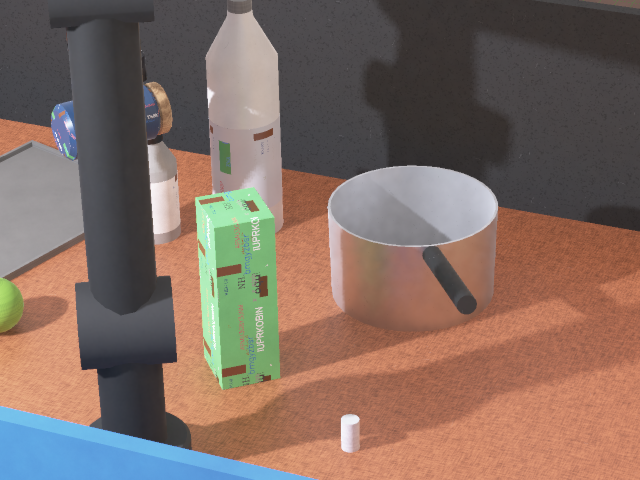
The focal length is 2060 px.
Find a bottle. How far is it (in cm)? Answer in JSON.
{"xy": [245, 109], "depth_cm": 250.2}
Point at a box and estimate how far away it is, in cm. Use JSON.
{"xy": [238, 287], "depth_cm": 224.0}
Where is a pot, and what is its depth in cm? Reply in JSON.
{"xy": [412, 272], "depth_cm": 235.4}
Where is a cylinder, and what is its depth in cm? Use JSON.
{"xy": [350, 433], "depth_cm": 217.7}
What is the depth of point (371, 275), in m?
2.372
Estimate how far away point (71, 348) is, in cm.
237.9
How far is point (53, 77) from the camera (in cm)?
299.5
